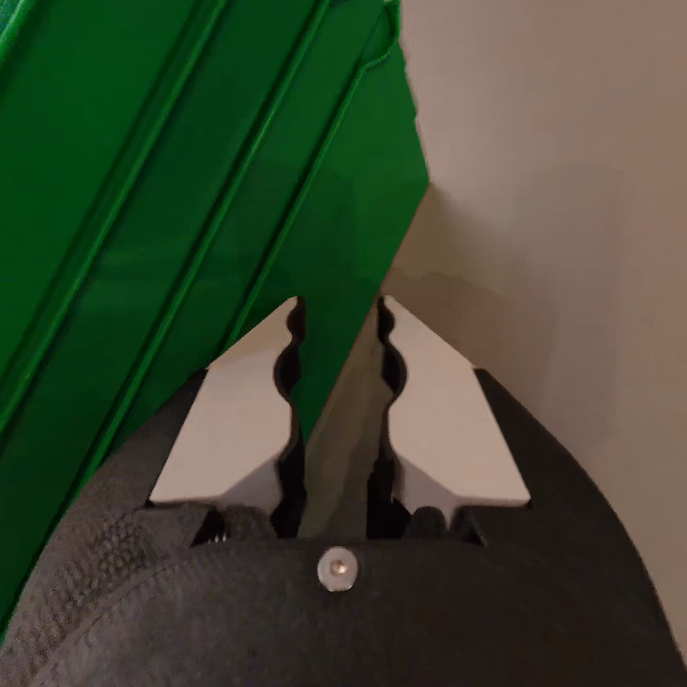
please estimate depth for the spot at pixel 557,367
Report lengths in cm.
16.3cm
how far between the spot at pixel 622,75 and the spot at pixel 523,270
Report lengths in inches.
4.7in
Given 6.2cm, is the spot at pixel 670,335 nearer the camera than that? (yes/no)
No
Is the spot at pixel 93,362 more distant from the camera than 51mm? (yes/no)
Yes
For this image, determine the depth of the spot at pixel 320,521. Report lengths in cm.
20.3cm
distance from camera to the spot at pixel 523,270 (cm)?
18.1cm
